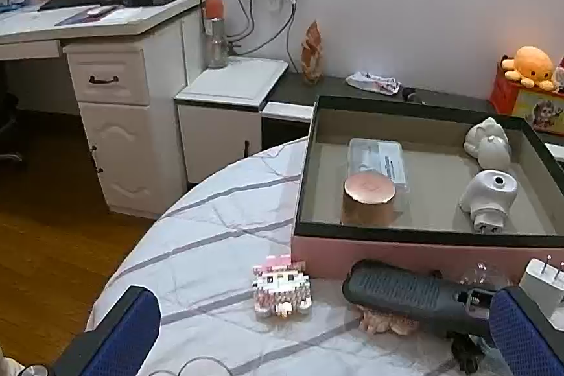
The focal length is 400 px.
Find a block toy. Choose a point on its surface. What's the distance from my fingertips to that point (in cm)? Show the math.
Where the fingertips would meet: at (320, 278), depth ~ 13.1 cm
Block toy: at (281, 287), depth ~ 28.6 cm
Forward = object depth - fingertip depth = 28.6 - 13.1 = 15.5 cm
Right of the fingertips ~ -2.9 cm
Down from the fingertips ~ 4.9 cm
Straight-line distance = sqrt(forward**2 + right**2 + down**2) = sqrt(15.5**2 + (-2.9)**2 + 4.9**2) = 16.5 cm
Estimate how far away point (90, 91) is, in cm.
107.8
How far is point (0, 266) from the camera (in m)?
1.077
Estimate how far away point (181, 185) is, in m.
1.390
